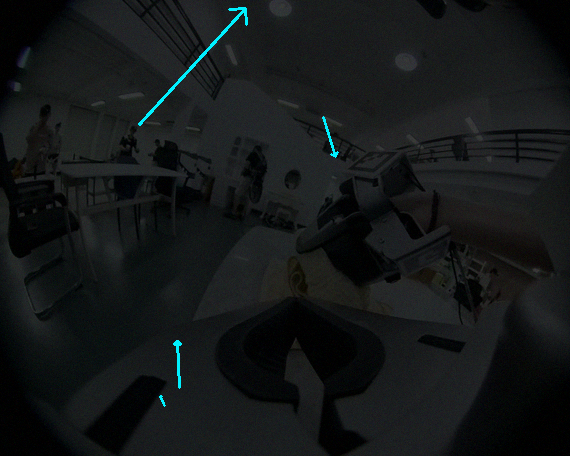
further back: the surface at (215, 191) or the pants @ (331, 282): The surface at (215, 191)
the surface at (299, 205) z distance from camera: 3.64 meters
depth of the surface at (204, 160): 3.06 meters
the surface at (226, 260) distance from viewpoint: 0.30 meters
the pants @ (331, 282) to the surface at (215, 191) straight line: 3.69 meters
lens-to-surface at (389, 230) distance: 0.11 meters
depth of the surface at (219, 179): 3.17 meters
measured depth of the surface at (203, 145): 3.33 meters
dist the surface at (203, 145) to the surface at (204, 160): 0.78 meters
